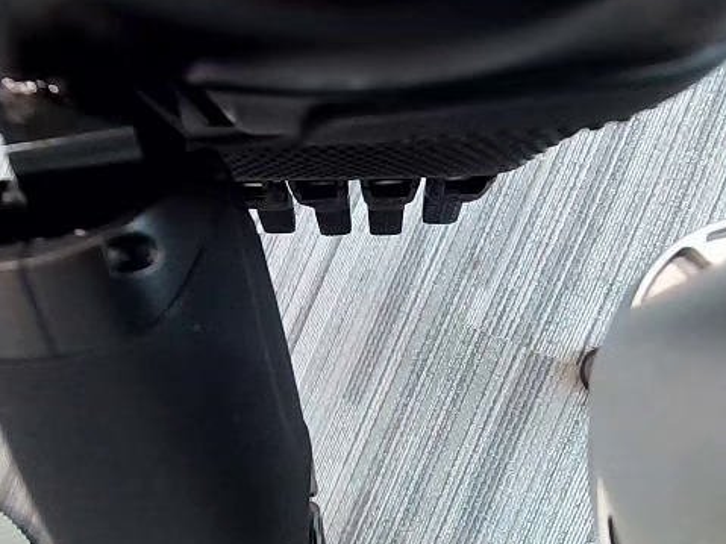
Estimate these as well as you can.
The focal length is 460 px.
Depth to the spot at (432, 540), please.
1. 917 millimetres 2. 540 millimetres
2.

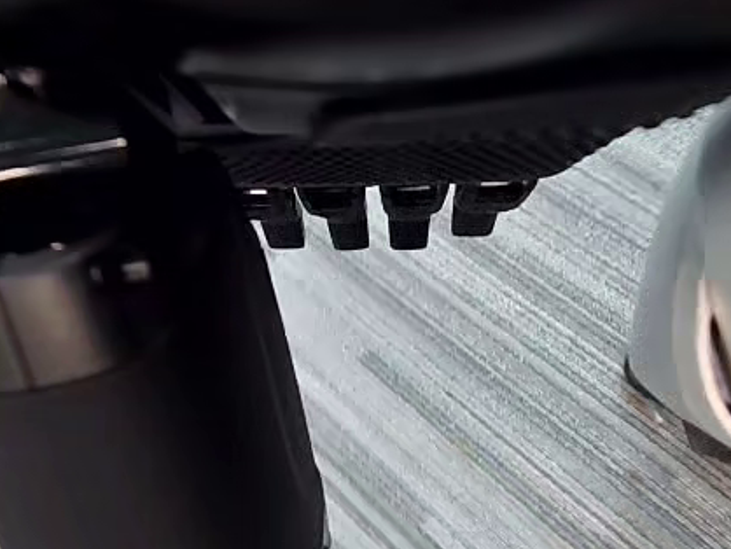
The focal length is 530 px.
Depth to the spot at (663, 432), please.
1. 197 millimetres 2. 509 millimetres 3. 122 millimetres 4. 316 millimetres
2.

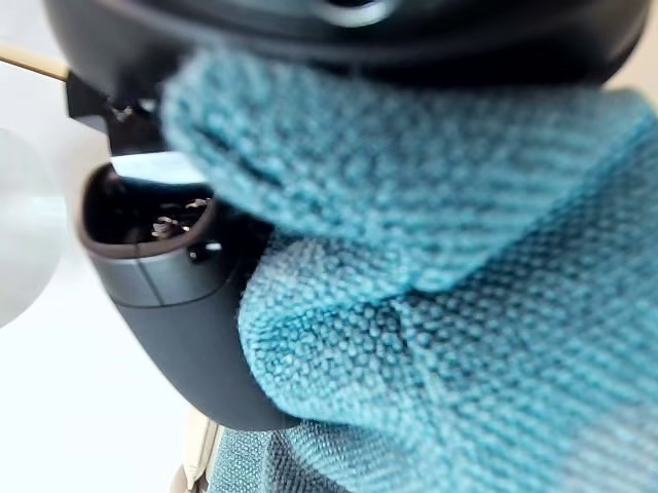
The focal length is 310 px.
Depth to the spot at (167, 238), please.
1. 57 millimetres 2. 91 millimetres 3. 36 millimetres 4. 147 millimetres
1.

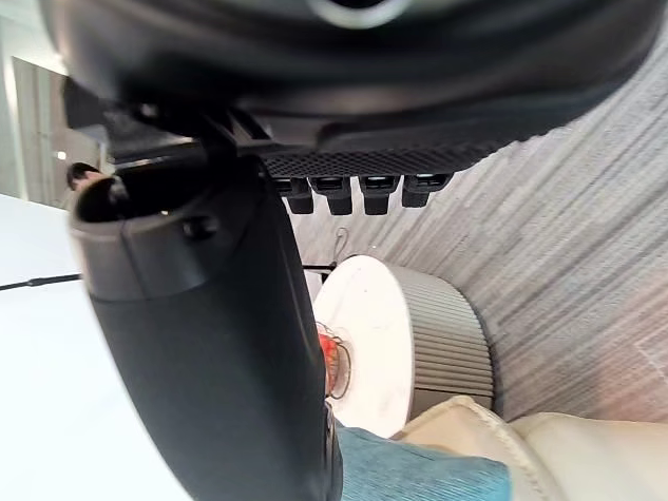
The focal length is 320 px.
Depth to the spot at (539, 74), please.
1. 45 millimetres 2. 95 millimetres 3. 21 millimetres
1.

